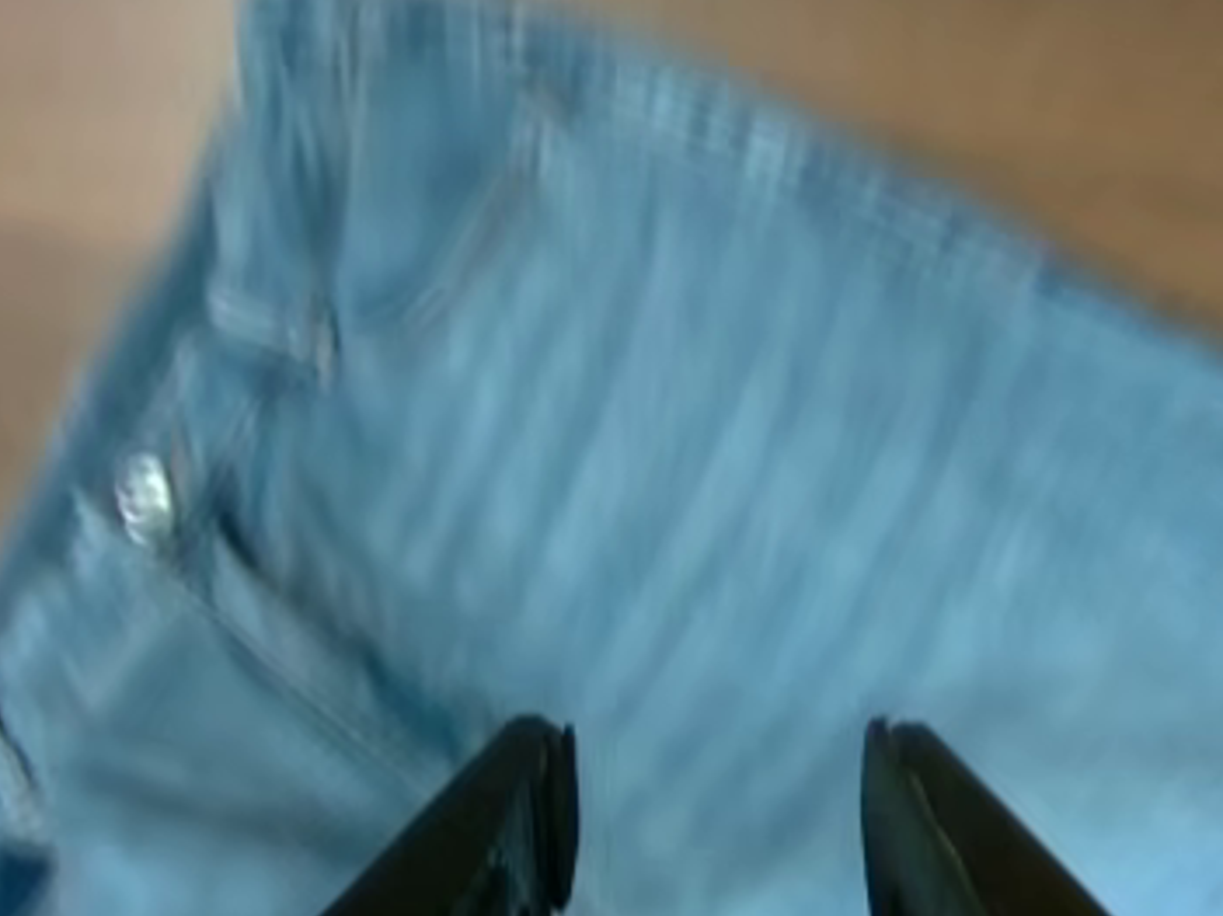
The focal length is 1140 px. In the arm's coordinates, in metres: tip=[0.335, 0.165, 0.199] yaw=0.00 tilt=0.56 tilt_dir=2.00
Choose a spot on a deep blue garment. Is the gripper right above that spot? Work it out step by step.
Deep blue garment: at (608, 426)
Spot straight below the gripper: (927, 548)
Error right in the picture ≈ -0.091 m
Error up in the picture ≈ 0.032 m
Picture right, in the arm's axes = (cos(yaw), sin(yaw)) = (cos(0.00), sin(0.00)) = (1.000, 0.000)
Picture up, in the arm's axes = (-sin(yaw), cos(yaw)) = (0.000, 1.000)
Move = error right * picture right + error up * picture up = -0.091 * (1.000, 0.000) + 0.032 * (0.000, 1.000) = (-0.091, 0.032) m
Target = tip + move = (0.335, 0.165) + (-0.091, 0.032) = (0.244, 0.197) m
Distance to move = sqrt((-0.091)^2 + 0.032^2) = 0.096 m
Lined up (within 0.02 m)? 0.096 >= 0.02, so no
